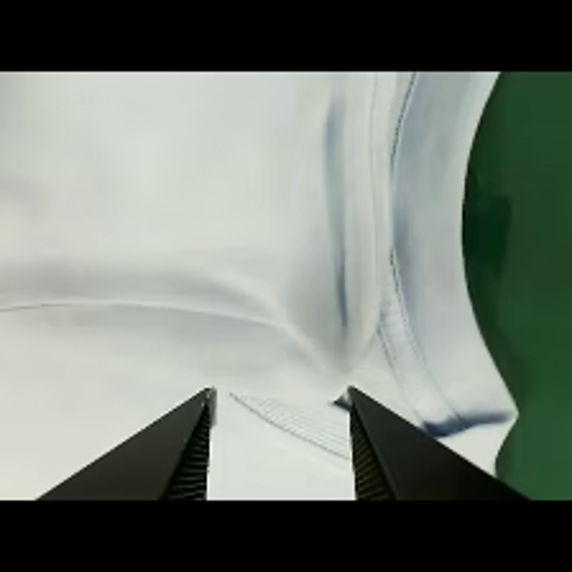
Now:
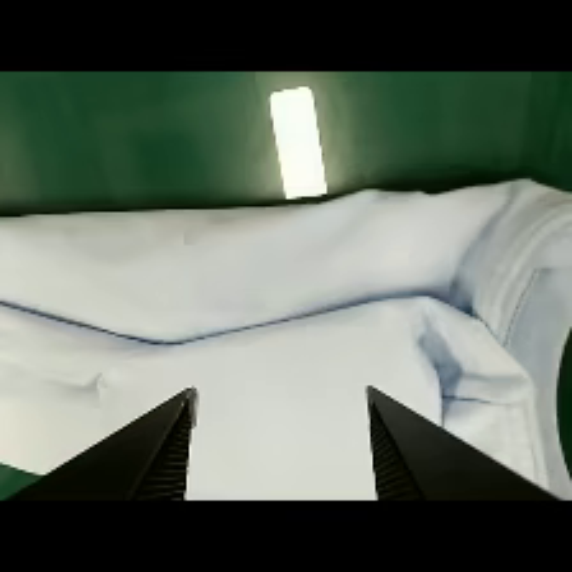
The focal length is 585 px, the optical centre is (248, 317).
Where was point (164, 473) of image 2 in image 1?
on the gripper
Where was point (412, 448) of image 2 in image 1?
on the gripper
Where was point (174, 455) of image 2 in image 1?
on the gripper
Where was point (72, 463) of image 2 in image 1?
on the gripper
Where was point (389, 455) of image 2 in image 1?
on the gripper
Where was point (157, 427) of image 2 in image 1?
on the gripper
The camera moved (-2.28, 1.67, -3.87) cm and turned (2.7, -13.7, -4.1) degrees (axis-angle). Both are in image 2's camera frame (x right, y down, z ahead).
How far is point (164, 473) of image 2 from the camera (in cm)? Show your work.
Match in image 1: it moves with the camera, so can't triangulate
Depth: about 13.8 cm
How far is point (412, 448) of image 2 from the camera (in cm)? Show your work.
Match in image 1: it moves with the camera, so can't triangulate
Depth: about 13.4 cm
